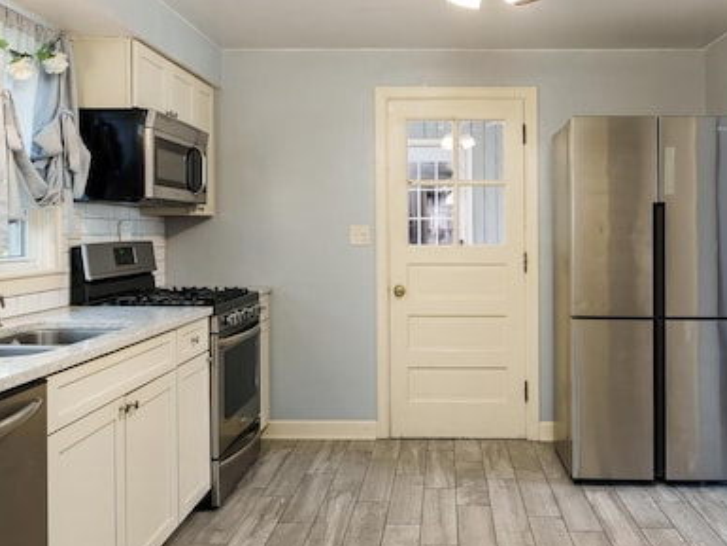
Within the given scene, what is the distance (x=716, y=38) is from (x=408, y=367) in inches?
101

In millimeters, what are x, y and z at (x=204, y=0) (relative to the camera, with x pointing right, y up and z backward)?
(-736, 1277, -3192)

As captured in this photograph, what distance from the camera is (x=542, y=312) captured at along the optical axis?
389 centimetres

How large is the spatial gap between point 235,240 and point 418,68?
1.50m

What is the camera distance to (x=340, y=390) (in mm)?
4031

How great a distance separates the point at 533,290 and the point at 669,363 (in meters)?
0.96

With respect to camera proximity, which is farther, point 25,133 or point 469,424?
point 469,424

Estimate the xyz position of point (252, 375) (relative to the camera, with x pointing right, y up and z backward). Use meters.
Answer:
(-0.57, -0.53, -3.53)

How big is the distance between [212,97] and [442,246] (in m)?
1.62

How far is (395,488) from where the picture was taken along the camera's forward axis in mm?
3241

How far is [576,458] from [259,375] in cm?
173

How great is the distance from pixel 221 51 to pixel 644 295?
9.09 ft

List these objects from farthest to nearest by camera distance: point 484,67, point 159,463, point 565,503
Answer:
point 484,67 > point 565,503 > point 159,463

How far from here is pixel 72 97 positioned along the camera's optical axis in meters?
2.91

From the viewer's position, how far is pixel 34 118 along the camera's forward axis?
9.12 feet

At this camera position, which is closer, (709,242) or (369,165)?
(709,242)

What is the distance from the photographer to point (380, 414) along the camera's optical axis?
4.01 meters

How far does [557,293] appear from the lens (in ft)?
11.7

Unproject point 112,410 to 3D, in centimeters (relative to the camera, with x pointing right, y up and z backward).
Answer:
(-78, -43, -216)

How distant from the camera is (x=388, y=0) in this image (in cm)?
310

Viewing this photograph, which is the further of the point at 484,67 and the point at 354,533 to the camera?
the point at 484,67

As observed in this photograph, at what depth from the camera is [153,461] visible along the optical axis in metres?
2.46

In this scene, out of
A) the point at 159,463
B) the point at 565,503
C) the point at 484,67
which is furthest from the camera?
the point at 484,67
